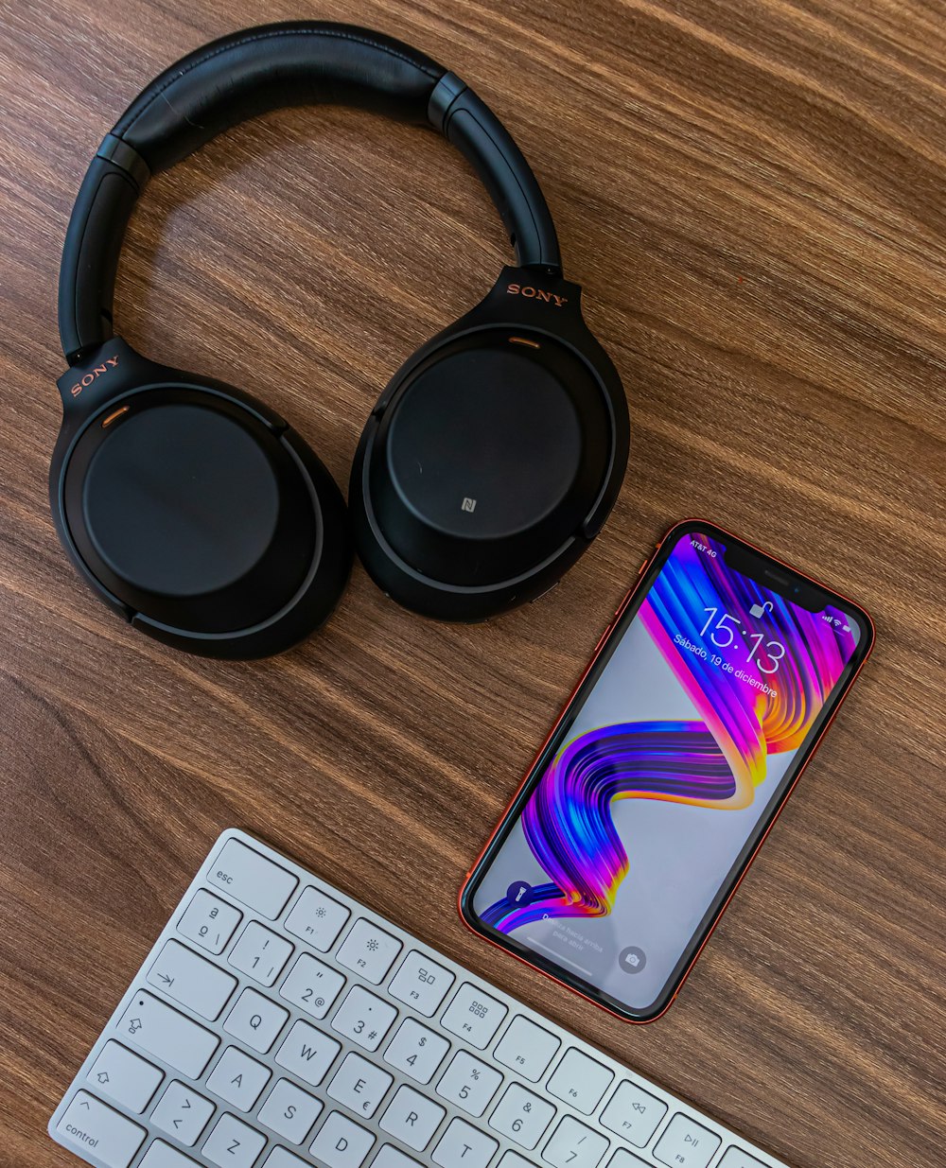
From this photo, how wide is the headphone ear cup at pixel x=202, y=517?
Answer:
Approximately 7.4cm
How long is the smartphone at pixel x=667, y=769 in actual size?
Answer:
Approximately 15.8cm
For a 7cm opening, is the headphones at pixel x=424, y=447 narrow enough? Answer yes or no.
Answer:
No
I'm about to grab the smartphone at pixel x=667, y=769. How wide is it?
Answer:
Approximately 8.0cm
